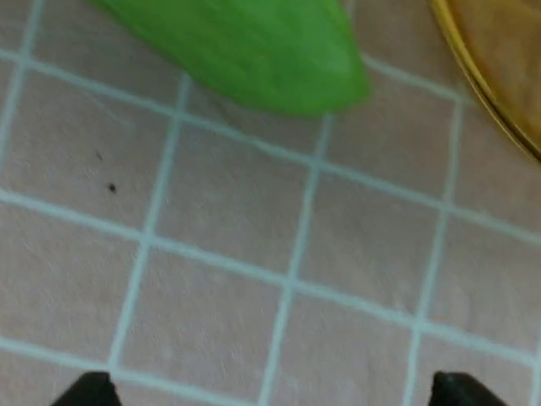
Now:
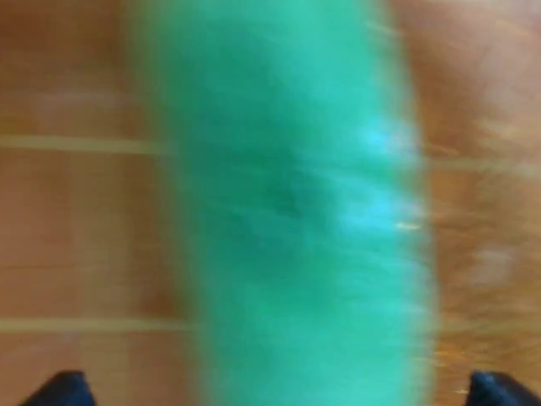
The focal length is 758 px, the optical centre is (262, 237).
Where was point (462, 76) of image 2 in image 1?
out of view
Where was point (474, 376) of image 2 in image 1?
on the gripper
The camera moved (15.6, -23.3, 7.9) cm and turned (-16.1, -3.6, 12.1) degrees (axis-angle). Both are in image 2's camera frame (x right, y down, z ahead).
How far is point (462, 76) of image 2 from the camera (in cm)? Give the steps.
Match in image 1: out of view, so can't triangulate
Depth ~ 17.1 cm
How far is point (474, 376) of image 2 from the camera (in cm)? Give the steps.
Match in image 1: it moves with the camera, so can't triangulate
Depth ~ 11.6 cm
